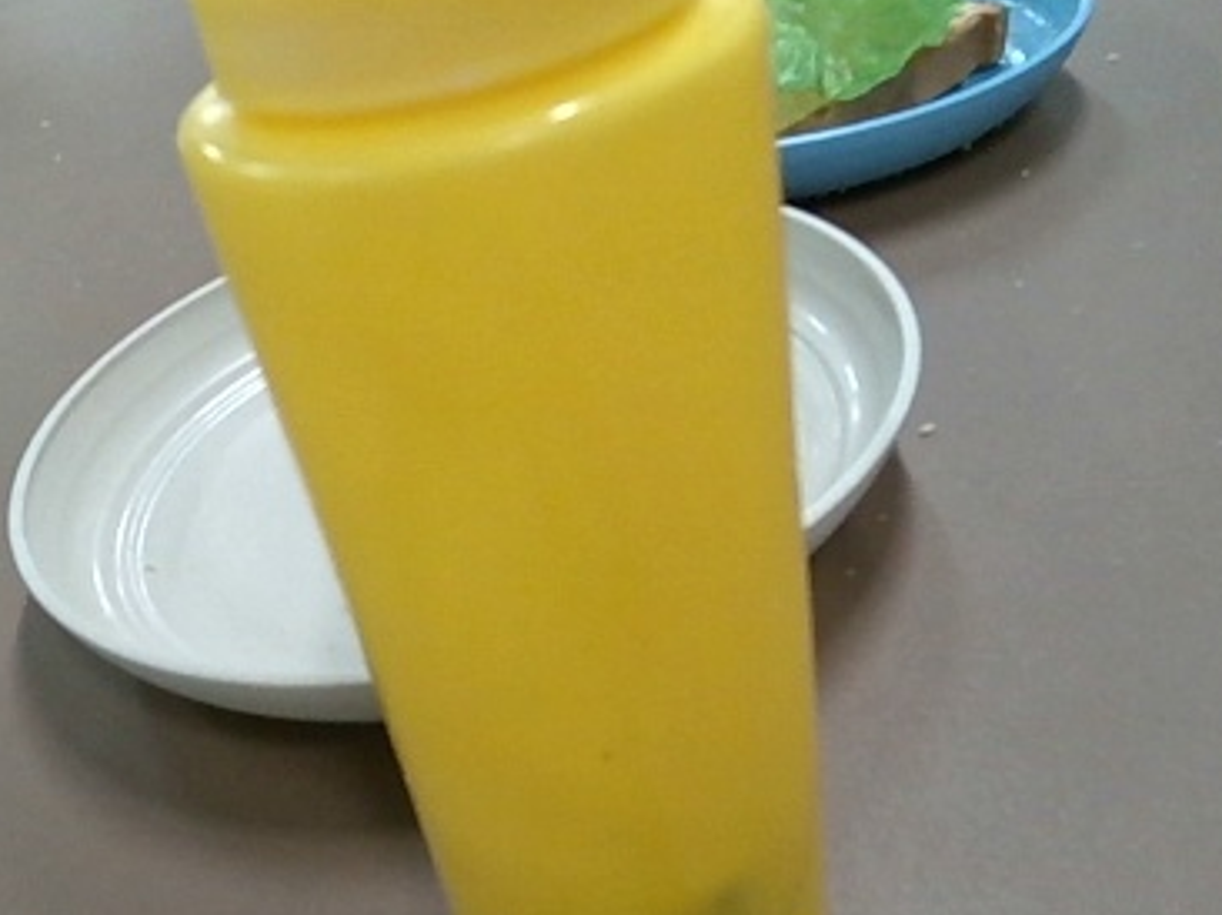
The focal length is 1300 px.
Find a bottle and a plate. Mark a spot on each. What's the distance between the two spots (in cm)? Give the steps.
Bottle: pixel (479, 128), depth ~ 8.6 cm
Plate: pixel (168, 545), depth ~ 29.1 cm
Difference across the image ~ 6.5 cm
Depth difference = 29.1 - 8.6 = 20.5 cm
Total distance = sqrt(difference across the image**2 + depth difference**2) = sqrt(6.5**2 + 20.5**2) = 21.5 cm
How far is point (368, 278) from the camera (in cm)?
9.4
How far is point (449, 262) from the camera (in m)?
0.09
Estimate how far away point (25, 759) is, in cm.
25.9
